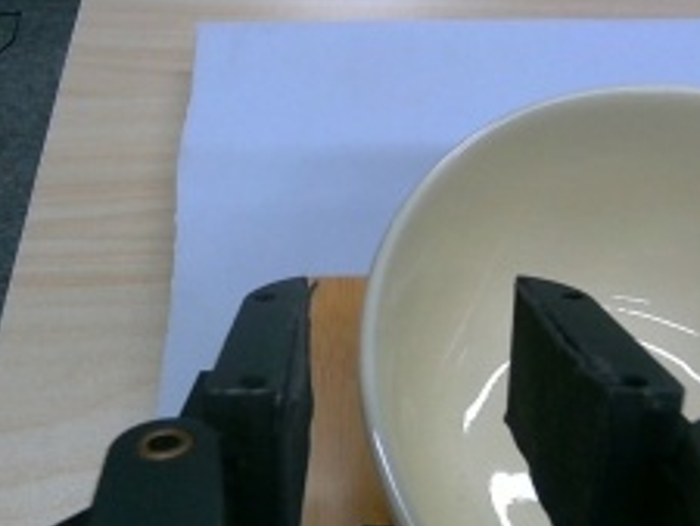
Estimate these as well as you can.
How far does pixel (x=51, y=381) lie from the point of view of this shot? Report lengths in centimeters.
About 19.3 cm.

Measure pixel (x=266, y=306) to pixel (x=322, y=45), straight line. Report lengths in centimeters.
About 17.1 cm.

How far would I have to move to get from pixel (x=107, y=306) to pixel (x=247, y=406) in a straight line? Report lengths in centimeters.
About 14.6 cm.

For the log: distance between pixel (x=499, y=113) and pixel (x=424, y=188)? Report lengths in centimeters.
About 11.9 cm.

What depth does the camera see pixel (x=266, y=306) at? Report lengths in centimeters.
About 9.5 cm.

